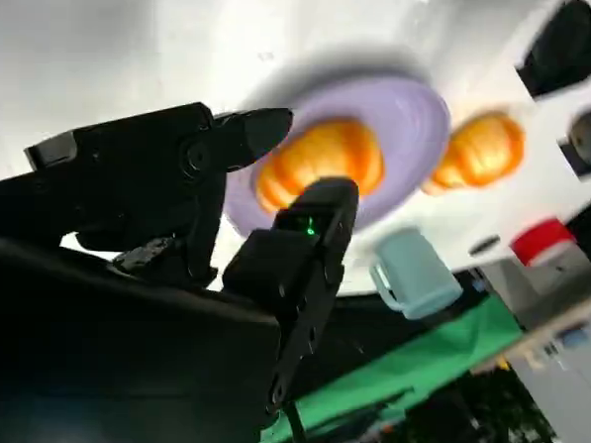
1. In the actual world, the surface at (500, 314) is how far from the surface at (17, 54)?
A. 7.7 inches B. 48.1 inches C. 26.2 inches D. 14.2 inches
B. 48.1 inches
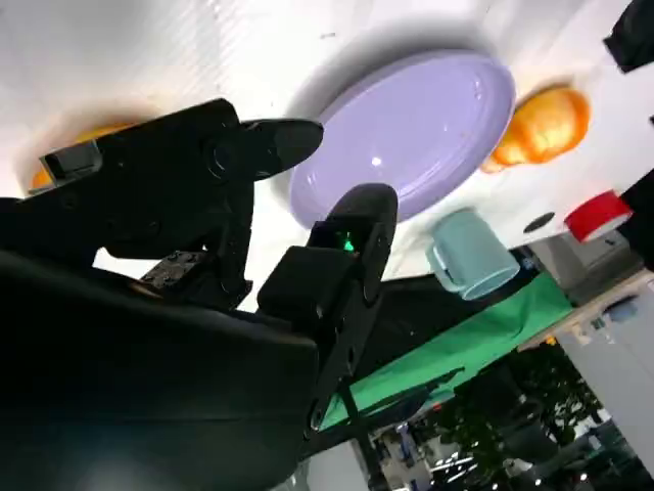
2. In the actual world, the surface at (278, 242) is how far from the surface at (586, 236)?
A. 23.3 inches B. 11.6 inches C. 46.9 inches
A. 23.3 inches
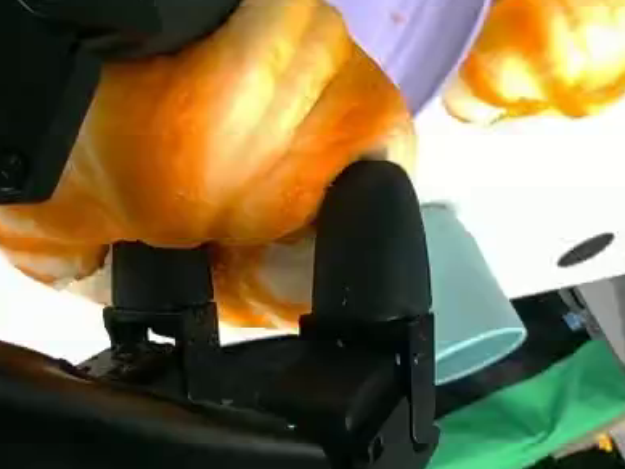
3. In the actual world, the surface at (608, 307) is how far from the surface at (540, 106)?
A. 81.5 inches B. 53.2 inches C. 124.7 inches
A. 81.5 inches
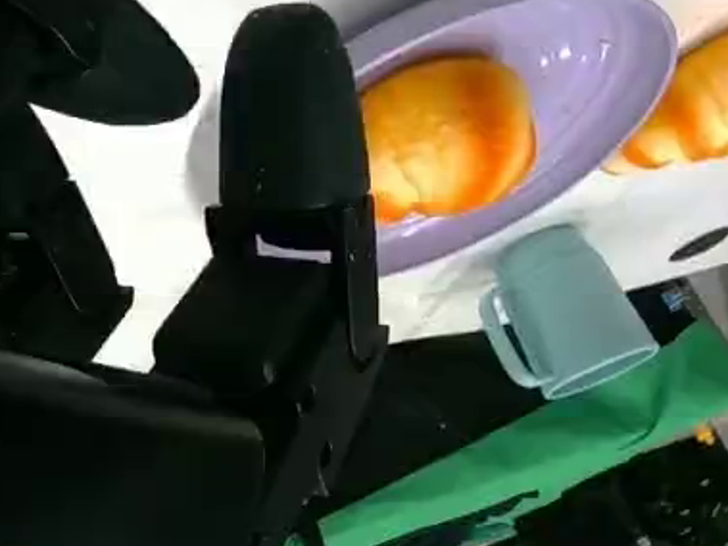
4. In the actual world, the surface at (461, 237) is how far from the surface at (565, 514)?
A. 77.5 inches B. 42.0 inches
A. 77.5 inches
